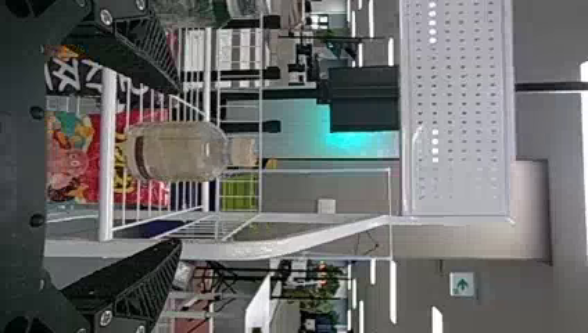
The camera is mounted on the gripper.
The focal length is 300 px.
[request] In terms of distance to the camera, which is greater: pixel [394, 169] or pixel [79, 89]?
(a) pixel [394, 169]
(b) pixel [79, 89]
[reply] a
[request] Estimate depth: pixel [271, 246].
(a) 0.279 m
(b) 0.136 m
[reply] a
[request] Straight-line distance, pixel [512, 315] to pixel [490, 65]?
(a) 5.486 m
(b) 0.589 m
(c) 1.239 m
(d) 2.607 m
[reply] d
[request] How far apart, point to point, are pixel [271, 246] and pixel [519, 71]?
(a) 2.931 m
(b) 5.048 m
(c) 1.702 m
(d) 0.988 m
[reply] a
